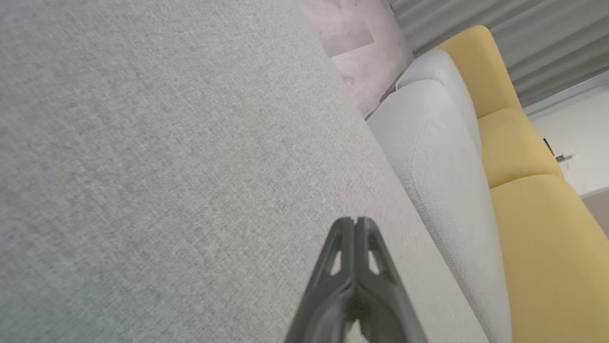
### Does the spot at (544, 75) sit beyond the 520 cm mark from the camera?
nope

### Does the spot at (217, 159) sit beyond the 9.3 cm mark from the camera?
yep

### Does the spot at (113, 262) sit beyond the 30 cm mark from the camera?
nope

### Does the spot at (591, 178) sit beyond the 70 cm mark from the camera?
yep

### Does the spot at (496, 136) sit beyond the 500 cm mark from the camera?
nope

